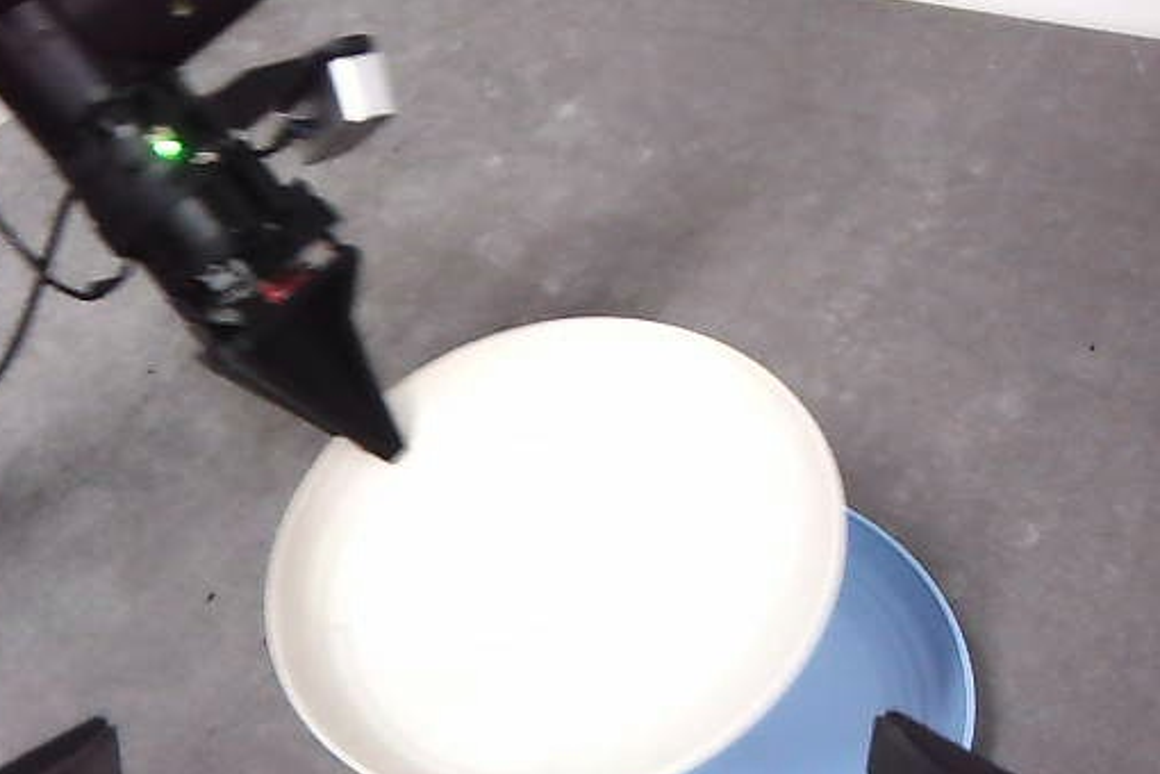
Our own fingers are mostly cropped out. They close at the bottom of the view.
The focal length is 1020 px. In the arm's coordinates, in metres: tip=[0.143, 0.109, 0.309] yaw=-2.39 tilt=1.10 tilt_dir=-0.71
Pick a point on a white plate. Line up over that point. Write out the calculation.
White plate: pixel (556, 556)
Where the gripper would land: below the picture
Offset right in the picture ≈ -0.014 m
Offset up in the picture ≈ 0.165 m
Picture right, in the arm's axes = (cos(yaw), sin(yaw)) = (cos(-2.39), sin(-2.39)) = (-0.731, -0.683)
Picture up, in the arm's axes = (-sin(yaw), cos(yaw)) = (0.683, -0.731)
Move = offset right · picture right + offset up · picture up = -0.014 · (-0.731, -0.683) + 0.165 · (0.683, -0.731) = (0.123, -0.111) m
Goal = tip + move = (0.143, 0.109) + (0.123, -0.111) = (0.266, -0.002) m
Length of the move = √(0.123² + (-0.111)²) = 0.166 m
Already lined up (within 0.02 m)? 0.166 ≥ 0.02, so no
